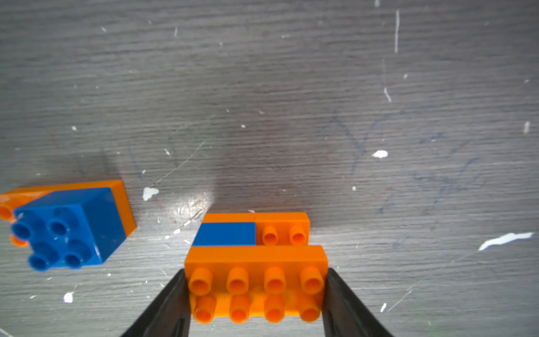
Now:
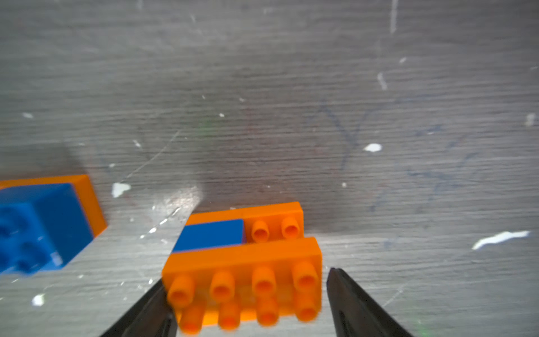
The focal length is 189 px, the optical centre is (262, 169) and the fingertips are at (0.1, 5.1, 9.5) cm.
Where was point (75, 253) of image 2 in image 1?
[111, 251]
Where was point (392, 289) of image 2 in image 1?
[401, 289]
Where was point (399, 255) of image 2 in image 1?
[407, 256]
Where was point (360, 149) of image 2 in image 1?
[368, 155]
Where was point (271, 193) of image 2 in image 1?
[287, 197]
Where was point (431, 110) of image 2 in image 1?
[433, 119]
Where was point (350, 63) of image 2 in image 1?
[358, 79]
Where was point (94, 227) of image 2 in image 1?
[126, 228]
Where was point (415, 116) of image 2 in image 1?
[418, 125]
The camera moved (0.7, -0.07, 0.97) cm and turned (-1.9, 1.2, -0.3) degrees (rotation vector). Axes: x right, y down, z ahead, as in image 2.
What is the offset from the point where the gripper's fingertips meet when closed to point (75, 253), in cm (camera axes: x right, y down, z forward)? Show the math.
Match in image 1: (111, 251)
Lens distortion: small
Corrected for the turn = (111, 251) rotated by (1.9, -1.2, 0.3) degrees = (106, 244)
Shift in x = 106 - 75 = 31 px
Pixels from centre = 106 - 262 = -156 px
Depth = (focal length × move right - pixels from centre × move ahead) / shift = (189 × 0.7 - (-156) × 0.97) / 31 = (132.3 - (-151.32)) / 31 = 283.62 / 31 = 9.1 cm
Right of the camera ≈ -9.0 cm
Down from the camera ≈ 3.8 cm
From the fingertips = (right, down, depth) - fingertips = (-9.0, 3.8, 9.1) - (0.1, 5.1, 9.5) = (-9.1, -1.3, -0.4) cm
Between the fingers? no
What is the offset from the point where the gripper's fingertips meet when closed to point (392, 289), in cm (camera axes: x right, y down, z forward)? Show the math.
Match in image 1: (401, 289)
Lens distortion: small
Corrected for the turn = (401, 289) rotated by (1.9, -1.2, 0.3) degrees = (392, 279)
Shift in y = 279 - 289 = -10 px
Pixels from centre = 279 - 169 = 110 px
Depth = (focal length × move down - pixels from centre × move ahead) / shift = (189 × (-0.07) - 110 × 0.97) / (-10) = (-13.23 - 106.7) / (-10) = -119.93 / (-10) = 12.0 cm
Right of the camera ≈ 8.3 cm
Down from the camera ≈ 7.1 cm
From the fingertips = (right, down, depth) - fingertips = (8.3, 7.1, 12.0) - (0.1, 5.1, 9.5) = (8.2, 2.0, 2.5) cm
Between the fingers? no
